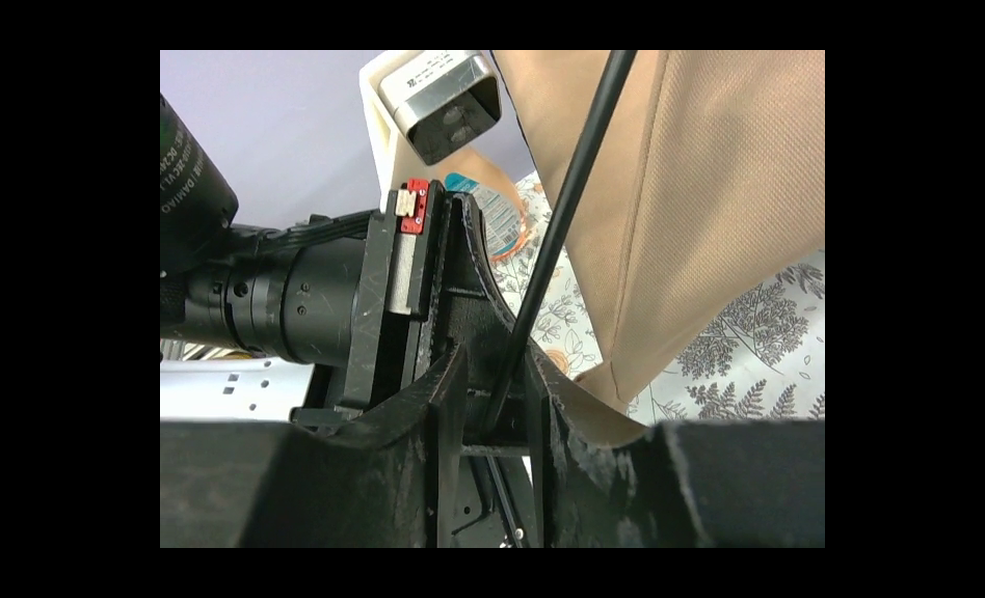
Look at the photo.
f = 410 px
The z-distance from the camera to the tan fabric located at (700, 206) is 13.9 centimetres.
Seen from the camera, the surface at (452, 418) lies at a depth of 10.2 centimetres.
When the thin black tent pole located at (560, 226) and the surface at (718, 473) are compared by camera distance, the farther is the thin black tent pole located at (560, 226).
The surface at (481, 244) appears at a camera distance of 15.9 centimetres.
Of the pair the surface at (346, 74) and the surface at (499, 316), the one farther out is the surface at (346, 74).
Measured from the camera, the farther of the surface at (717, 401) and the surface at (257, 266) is the surface at (717, 401).
